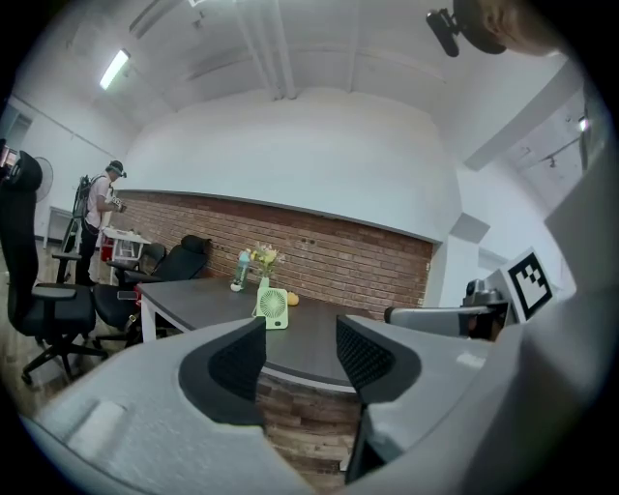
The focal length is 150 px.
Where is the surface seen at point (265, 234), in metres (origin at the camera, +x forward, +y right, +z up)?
(1.233, -0.355, 0.092)

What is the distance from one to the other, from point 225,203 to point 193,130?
1.40 metres

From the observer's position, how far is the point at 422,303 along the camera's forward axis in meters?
1.03

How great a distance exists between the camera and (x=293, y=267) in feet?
3.85

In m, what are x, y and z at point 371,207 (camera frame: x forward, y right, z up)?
(1.041, 0.498, 0.289)

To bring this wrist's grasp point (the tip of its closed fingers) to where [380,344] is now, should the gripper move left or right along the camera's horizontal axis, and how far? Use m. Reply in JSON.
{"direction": "right", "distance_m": 0.031}

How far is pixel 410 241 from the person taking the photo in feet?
3.63

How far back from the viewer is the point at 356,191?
106.6 centimetres

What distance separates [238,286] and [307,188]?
0.87 metres

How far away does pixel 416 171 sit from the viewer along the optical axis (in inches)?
40.85

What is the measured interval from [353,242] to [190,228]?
165.5 centimetres

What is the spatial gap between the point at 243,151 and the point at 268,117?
51.0cm

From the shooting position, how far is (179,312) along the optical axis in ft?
1.32

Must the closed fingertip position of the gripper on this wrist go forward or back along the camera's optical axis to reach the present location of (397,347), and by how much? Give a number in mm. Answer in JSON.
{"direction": "back", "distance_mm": 55}

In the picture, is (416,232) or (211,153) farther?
(211,153)

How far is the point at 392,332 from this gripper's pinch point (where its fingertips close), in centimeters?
5.7

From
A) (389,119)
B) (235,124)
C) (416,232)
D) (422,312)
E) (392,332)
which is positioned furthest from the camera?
(235,124)

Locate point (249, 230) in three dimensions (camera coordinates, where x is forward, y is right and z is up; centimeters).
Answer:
(125.3, -51.4, 13.0)

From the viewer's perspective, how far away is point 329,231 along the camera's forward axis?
3.883 ft

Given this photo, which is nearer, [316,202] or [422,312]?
[422,312]

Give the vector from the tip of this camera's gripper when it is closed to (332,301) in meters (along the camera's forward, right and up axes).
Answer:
(1.001, 0.196, -0.394)

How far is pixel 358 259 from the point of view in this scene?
113.3 centimetres

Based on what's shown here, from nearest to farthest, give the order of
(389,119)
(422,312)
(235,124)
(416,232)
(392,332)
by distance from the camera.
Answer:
(392,332) < (422,312) < (416,232) < (389,119) < (235,124)

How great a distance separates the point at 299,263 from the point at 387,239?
29.97 inches

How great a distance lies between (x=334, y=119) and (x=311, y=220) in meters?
1.07

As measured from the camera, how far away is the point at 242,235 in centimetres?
125.4

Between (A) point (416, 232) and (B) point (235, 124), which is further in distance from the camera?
(B) point (235, 124)
